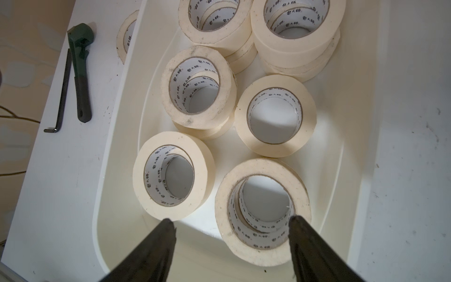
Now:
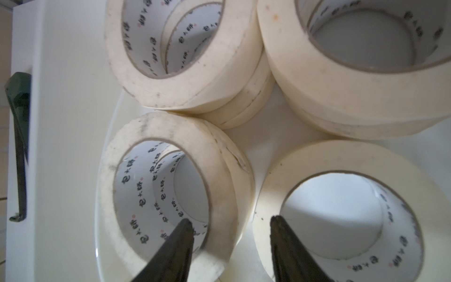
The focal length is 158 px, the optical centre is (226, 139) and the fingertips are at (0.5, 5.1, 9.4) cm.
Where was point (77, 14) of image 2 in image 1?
out of view
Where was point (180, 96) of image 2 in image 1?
[213, 40]
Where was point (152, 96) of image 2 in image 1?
[199, 39]
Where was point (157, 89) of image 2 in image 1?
[202, 36]
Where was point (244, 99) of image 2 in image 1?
[240, 53]
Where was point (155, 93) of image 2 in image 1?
[201, 37]
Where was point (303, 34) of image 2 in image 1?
[264, 23]
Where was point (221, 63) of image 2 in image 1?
[233, 28]
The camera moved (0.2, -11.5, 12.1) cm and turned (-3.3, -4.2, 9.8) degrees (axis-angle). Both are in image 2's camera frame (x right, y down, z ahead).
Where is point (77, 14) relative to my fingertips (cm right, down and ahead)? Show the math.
In image 1: out of view, so can't triangulate
Depth by eye ≈ 13.0 cm
Right of the camera ≈ -12.3 cm
Down from the camera ≈ -9.6 cm
Offset = (right, down, depth) − fingertips = (-12.3, -9.6, 13.0) − (0.5, 5.1, 9.4) = (-12.8, -14.7, 3.6) cm
Would closing now pinch that exact spot? no
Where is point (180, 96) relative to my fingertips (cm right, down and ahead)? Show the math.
In image 1: (213, 40)
Lens distortion: small, but non-square pixels can throw off triangulation
Depth by eye ≈ 9.8 cm
Right of the camera ≈ -2.9 cm
Down from the camera ≈ -2.4 cm
Offset = (right, down, depth) − fingertips = (-2.9, -2.4, 9.8) − (0.5, 5.1, 9.4) = (-3.4, -7.5, 0.4) cm
Would closing now pinch that exact spot? no
